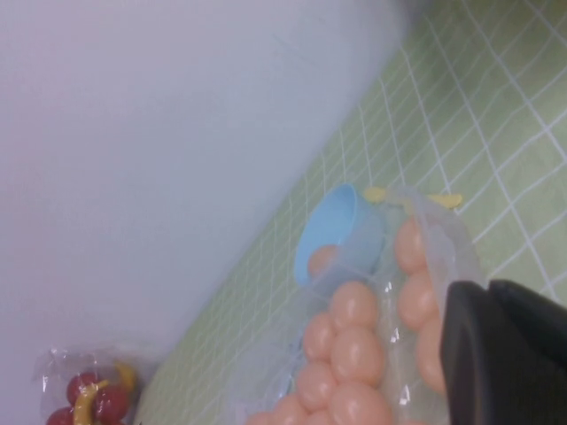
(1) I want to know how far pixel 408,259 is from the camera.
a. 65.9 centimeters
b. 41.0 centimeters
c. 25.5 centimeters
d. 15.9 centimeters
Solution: b
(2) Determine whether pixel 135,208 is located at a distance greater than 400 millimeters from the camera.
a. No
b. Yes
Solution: b
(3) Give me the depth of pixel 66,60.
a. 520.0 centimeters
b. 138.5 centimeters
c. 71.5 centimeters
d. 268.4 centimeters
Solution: c
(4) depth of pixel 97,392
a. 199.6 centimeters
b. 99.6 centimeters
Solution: b
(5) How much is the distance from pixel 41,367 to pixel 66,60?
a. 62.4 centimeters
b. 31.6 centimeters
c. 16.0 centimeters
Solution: a
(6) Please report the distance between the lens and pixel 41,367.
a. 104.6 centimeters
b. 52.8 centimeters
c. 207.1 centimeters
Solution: a
